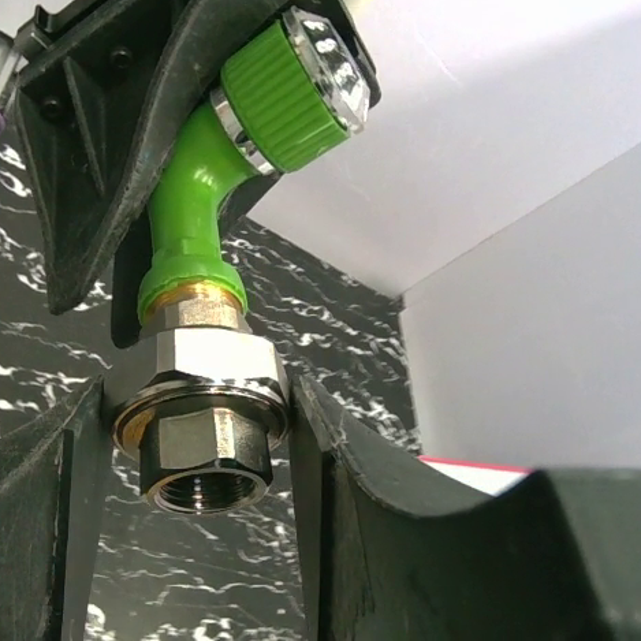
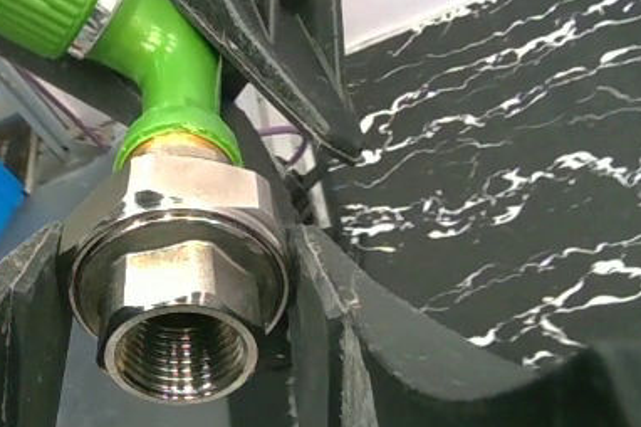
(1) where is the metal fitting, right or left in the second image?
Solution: left
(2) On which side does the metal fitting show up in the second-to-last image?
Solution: left
